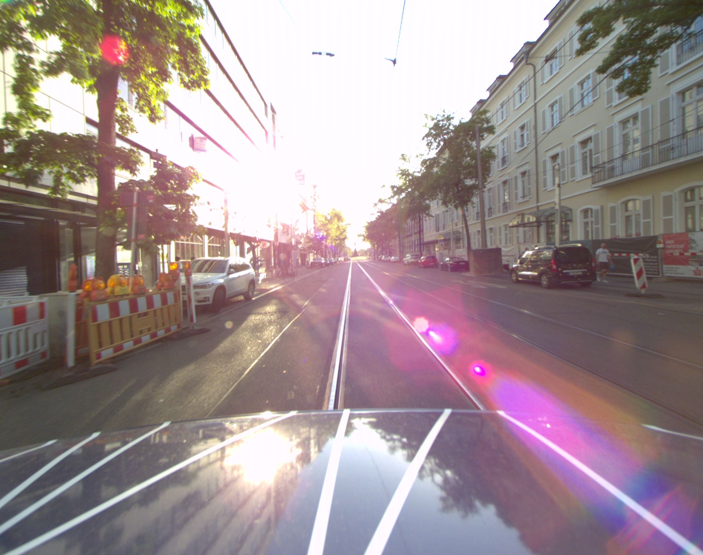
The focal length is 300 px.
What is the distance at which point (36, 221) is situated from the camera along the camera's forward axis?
8326mm

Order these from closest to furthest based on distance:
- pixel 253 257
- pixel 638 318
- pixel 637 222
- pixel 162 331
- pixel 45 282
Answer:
pixel 162 331, pixel 638 318, pixel 45 282, pixel 637 222, pixel 253 257

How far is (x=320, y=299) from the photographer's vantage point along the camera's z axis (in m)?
11.9

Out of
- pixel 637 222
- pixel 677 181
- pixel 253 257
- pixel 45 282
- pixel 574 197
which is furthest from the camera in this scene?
pixel 253 257

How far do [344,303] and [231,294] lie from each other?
155 inches

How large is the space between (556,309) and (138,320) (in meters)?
9.99

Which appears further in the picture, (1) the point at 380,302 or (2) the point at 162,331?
(1) the point at 380,302

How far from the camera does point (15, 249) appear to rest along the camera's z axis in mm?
8454

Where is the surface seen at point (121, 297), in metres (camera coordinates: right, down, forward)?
(-3.89, 0.33, 5.03)

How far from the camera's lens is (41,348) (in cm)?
460

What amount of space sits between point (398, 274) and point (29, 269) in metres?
20.0

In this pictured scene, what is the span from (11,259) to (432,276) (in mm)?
20029

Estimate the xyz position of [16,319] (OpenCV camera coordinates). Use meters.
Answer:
(-4.70, 0.59, 4.18)

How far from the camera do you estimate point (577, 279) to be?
12177mm

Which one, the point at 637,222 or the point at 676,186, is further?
the point at 637,222

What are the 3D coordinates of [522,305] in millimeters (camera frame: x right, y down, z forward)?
(5151, 831, 9161)

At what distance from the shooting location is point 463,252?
114ft

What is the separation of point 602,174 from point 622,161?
1.17m

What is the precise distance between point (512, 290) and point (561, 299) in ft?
8.14

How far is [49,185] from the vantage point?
20.1 feet

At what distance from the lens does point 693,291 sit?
10.5m

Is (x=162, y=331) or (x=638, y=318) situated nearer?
(x=162, y=331)

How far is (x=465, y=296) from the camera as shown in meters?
11.3
